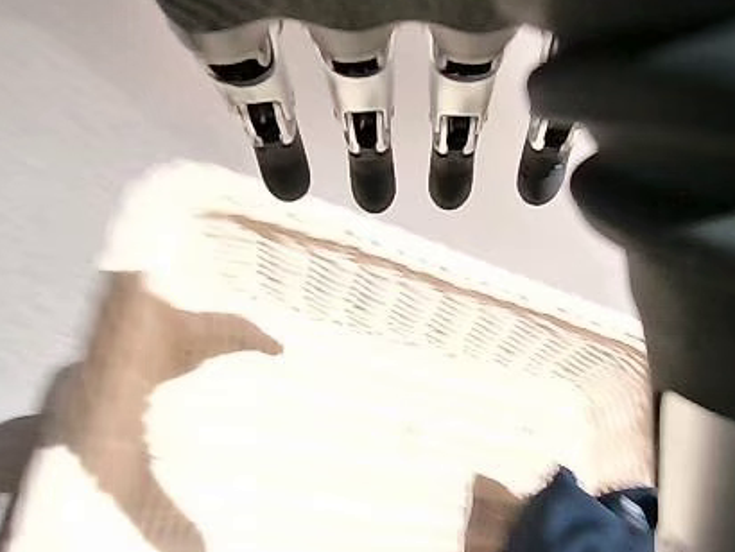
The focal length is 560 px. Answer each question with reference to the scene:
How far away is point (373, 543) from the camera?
30.0 cm

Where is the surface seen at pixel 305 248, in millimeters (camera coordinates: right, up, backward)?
(-31, 13, -285)

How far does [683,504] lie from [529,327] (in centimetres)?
26.5

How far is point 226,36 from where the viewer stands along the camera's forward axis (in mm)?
102

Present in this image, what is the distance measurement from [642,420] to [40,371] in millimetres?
393

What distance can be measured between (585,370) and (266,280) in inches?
8.71

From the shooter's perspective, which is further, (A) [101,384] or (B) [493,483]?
(B) [493,483]

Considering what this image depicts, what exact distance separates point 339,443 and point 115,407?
5.42 inches

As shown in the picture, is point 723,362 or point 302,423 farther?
point 302,423

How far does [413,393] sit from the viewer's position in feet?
1.149

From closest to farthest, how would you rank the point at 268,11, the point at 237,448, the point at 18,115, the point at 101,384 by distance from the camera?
the point at 268,11, the point at 101,384, the point at 237,448, the point at 18,115

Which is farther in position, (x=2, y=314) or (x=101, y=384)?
(x=2, y=314)

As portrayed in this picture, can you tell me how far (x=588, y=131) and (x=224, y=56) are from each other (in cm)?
7.3

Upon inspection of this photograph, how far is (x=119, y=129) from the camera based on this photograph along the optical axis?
42.3 cm

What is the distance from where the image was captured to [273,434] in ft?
0.993

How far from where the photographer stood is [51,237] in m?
0.383

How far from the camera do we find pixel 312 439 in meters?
0.311

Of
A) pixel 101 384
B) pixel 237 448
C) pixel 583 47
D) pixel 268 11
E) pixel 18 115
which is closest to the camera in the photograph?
pixel 583 47

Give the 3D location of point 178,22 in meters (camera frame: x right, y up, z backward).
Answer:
(-0.030, 0.040, -0.097)

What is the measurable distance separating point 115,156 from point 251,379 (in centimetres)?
20.7

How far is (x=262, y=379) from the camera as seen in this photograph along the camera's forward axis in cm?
31.2

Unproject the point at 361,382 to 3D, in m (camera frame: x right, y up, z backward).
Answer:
(-0.004, -0.066, -0.339)

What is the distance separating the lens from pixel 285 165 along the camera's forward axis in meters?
0.161
